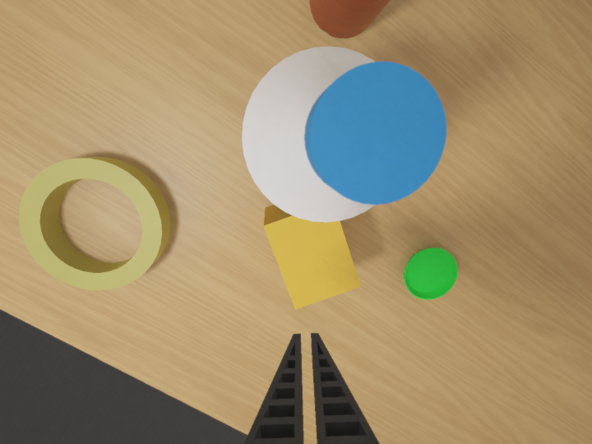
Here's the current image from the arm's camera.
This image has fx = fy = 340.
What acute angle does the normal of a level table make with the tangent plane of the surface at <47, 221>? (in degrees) 0
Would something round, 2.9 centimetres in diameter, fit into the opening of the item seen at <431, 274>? yes
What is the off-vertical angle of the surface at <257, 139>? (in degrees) 26
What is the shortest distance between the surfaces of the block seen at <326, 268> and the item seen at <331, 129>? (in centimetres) 0.9
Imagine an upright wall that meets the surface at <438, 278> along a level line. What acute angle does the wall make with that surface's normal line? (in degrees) 0
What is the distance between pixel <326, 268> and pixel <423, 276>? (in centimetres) 12.8
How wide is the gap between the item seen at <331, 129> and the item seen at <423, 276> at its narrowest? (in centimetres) 11.2
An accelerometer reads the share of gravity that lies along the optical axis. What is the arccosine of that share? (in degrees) 14
